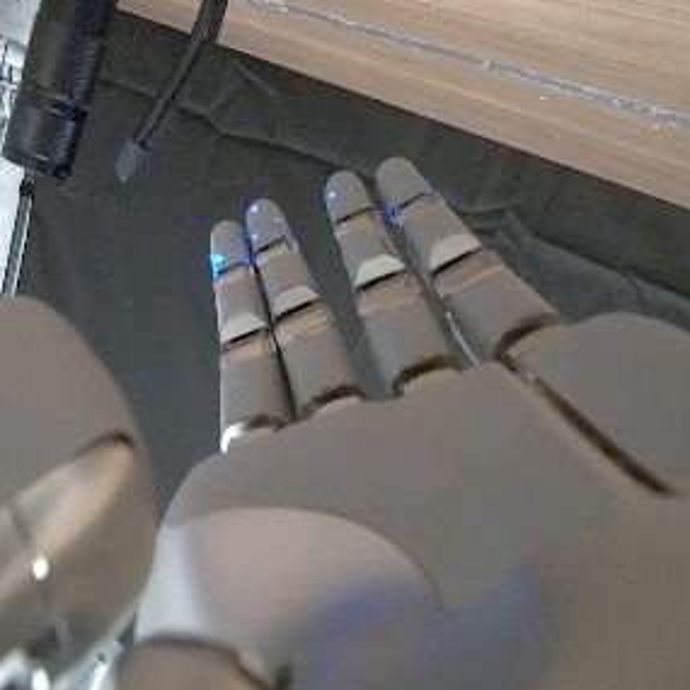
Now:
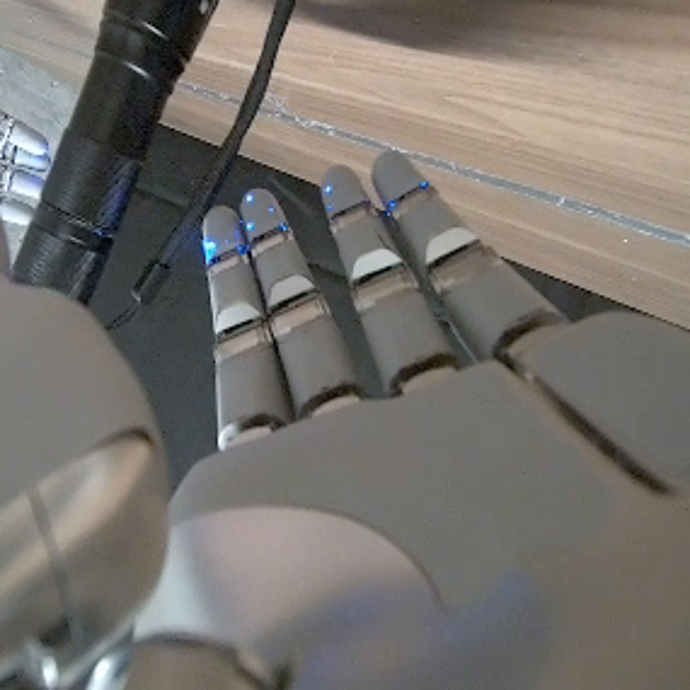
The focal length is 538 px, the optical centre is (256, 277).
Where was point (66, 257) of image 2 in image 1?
[48, 125]
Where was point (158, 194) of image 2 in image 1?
[122, 84]
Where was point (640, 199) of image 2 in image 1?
[543, 56]
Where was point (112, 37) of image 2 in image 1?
out of view
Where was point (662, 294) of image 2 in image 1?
[582, 148]
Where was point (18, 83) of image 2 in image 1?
out of view
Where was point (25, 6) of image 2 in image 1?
out of view
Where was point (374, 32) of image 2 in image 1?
out of view
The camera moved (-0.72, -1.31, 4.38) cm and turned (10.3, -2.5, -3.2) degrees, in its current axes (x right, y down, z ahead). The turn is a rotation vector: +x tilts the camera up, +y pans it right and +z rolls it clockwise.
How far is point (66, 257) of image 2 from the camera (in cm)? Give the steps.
In image 1: (48, 125)
Lens distortion: small, but non-square pixels can throw off triangulation
Depth by eye ≈ 16.9 cm
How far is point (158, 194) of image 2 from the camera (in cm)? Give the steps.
In image 1: (122, 84)
Lens distortion: small, but non-square pixels can throw off triangulation
Depth by eye ≈ 84.7 cm
